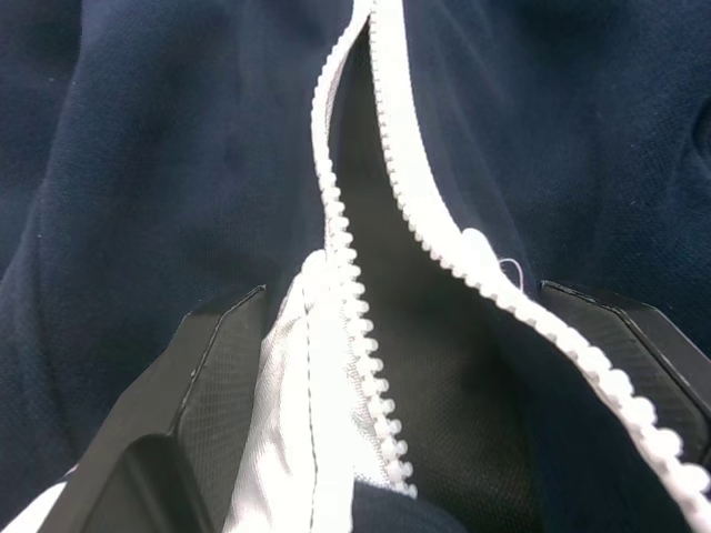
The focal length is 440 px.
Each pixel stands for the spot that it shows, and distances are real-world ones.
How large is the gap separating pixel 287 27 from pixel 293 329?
8.2 cm

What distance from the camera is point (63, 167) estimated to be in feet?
0.297

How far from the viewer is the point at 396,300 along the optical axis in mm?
94

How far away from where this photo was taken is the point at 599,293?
0.078 m

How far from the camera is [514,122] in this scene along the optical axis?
0.381ft

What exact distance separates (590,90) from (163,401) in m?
0.118

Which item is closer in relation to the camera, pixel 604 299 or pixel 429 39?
pixel 604 299

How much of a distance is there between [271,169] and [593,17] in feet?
0.300

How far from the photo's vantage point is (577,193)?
0.104 meters

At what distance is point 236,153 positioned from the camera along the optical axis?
0.107 m

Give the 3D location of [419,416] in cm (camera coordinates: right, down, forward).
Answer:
(1.3, 3.0, 8.8)

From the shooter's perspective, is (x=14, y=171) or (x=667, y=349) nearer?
(x=667, y=349)

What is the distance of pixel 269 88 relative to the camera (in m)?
0.113

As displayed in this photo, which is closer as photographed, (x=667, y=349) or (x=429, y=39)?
(x=667, y=349)

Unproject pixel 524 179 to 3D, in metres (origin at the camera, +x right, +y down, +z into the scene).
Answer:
(0.043, -0.022, 0.110)

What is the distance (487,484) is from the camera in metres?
0.085

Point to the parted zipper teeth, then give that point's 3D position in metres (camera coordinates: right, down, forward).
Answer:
(346, 245), at (-0.002, -0.005, 0.095)

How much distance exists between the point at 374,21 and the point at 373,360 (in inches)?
3.17
